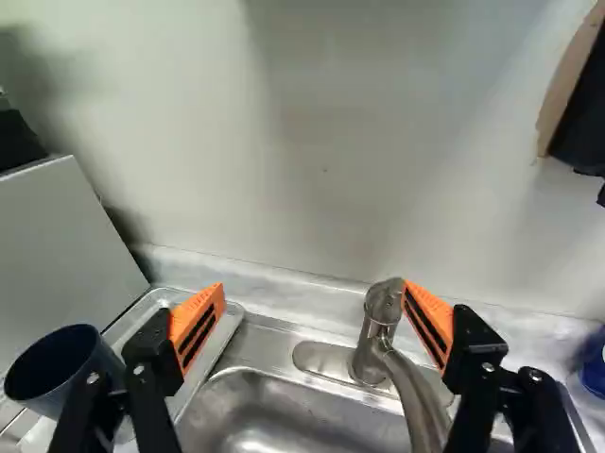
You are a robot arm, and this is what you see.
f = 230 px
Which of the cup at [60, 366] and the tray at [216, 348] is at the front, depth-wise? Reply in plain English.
The cup is nearer the lens.

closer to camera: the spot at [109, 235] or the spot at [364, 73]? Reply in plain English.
The spot at [364, 73] is closer.

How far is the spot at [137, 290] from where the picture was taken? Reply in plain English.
The depth is 47.5 cm.

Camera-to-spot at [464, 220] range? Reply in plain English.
Approximately 30.8 cm.

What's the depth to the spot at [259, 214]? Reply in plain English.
The camera is 39.4 cm from the spot at [259, 214].

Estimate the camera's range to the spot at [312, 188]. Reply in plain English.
Somewhere near 34.0 cm.

